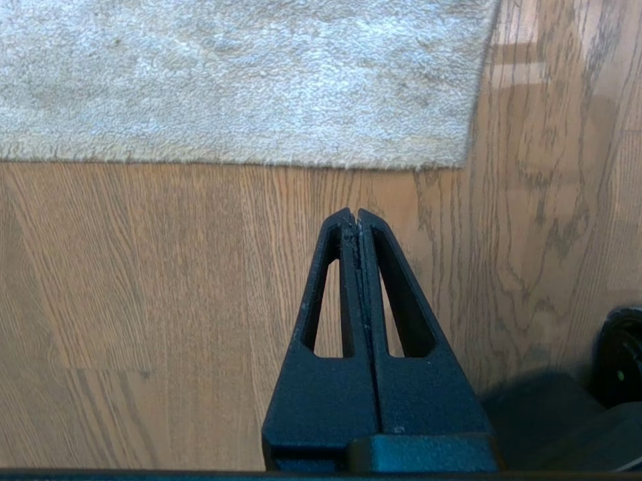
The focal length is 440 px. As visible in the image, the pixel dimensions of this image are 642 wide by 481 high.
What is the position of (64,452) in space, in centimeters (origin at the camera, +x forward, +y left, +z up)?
(64.0, 38.9, -32.2)

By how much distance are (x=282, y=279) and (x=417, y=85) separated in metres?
0.258

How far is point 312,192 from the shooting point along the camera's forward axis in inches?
18.52

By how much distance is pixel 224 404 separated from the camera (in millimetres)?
591

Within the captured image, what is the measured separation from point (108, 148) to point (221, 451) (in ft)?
1.478

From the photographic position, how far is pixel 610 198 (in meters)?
0.463

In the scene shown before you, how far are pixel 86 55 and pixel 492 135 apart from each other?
40.6cm

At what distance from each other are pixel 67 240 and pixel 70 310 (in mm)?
100

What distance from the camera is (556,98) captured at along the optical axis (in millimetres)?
425

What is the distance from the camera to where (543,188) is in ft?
1.512

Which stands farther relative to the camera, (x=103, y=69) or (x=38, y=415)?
(x=38, y=415)

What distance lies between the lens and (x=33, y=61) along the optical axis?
0.415 meters

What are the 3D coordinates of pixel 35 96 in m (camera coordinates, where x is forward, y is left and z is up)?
(0.428, 0.285, 0.144)

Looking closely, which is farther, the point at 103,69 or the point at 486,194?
the point at 486,194

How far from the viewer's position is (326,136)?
16.60 inches

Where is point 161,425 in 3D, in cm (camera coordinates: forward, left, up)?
(61.1, 22.9, -26.6)

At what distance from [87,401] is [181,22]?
0.515m

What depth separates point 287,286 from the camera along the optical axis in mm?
515

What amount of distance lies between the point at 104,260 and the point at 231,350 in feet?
0.622

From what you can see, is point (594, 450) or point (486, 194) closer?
point (594, 450)

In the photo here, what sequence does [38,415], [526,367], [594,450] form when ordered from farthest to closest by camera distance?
1. [38,415]
2. [526,367]
3. [594,450]

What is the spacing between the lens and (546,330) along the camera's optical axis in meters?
0.532

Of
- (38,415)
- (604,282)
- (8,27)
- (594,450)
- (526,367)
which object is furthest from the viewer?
(38,415)
